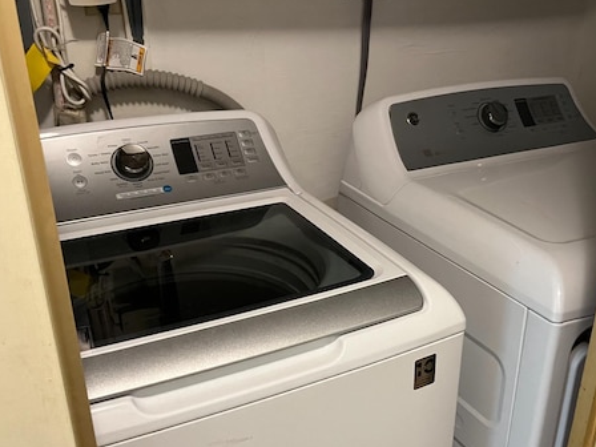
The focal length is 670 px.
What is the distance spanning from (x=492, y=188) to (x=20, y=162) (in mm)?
946

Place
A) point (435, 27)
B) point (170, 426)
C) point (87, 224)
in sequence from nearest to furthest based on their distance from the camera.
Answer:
1. point (170, 426)
2. point (87, 224)
3. point (435, 27)

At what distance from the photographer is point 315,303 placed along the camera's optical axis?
0.92 metres

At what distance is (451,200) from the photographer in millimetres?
1211

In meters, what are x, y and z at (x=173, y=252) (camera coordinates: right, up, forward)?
(-0.21, -0.05, 1.16)

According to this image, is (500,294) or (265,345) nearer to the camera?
(265,345)

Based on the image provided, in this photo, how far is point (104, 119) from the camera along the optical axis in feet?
4.66

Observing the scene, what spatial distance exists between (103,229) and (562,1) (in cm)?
137

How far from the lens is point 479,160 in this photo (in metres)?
1.43

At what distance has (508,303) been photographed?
1.05 meters

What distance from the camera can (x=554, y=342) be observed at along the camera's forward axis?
3.24 ft

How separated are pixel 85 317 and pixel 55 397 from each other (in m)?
0.36

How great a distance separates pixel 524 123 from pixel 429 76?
30cm

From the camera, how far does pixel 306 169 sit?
165 centimetres

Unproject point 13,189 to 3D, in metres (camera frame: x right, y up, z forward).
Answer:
(-0.22, 0.03, 0.54)

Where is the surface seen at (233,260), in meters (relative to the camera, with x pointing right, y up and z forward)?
(-0.11, -0.06, 1.17)

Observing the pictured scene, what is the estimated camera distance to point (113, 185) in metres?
1.21

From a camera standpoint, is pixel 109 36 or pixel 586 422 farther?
pixel 109 36

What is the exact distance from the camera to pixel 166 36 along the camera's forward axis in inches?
55.5

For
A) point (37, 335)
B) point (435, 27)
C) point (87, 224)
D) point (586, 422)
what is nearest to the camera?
point (37, 335)

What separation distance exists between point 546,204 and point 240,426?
0.70 meters

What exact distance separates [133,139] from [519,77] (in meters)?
1.10

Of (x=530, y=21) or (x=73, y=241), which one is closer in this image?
(x=73, y=241)
